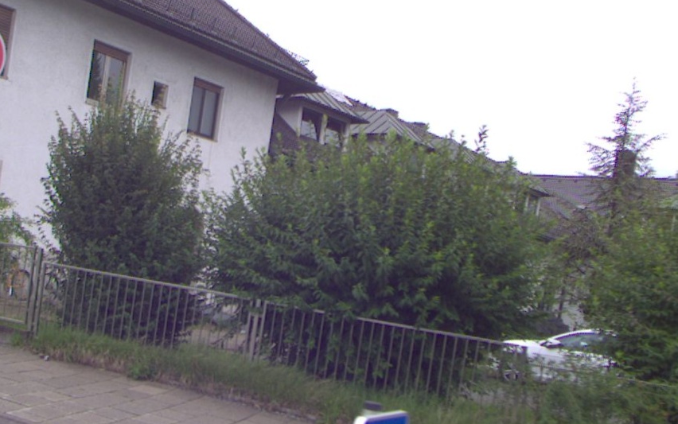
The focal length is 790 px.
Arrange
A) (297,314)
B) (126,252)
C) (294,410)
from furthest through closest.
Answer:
(126,252)
(297,314)
(294,410)

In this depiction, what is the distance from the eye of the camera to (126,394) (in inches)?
316

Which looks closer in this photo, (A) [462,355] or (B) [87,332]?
(B) [87,332]

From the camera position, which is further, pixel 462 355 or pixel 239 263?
pixel 462 355

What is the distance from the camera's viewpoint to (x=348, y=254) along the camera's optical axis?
30.8 ft

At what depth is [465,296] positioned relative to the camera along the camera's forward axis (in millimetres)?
9336

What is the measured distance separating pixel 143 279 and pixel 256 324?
151cm

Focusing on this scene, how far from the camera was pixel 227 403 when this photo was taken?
328 inches

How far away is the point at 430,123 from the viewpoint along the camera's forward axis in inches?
407

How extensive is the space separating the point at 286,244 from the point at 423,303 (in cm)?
176

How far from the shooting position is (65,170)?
1007cm

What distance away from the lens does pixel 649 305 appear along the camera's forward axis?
950cm

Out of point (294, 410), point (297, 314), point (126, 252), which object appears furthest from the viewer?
point (126, 252)

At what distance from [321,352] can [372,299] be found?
855 millimetres

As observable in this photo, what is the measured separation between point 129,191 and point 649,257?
21.3 feet

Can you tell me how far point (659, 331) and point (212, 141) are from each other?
13442 mm

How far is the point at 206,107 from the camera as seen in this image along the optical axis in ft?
67.5

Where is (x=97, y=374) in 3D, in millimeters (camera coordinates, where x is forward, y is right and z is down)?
(8651, -2769, 1790)

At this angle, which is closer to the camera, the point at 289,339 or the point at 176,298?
the point at 289,339

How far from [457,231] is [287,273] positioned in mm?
2051

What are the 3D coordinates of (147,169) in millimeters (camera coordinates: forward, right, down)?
(10048, -2495, -530)

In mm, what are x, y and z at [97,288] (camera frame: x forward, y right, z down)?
(10005, -3183, 957)

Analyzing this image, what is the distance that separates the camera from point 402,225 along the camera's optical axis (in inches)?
369
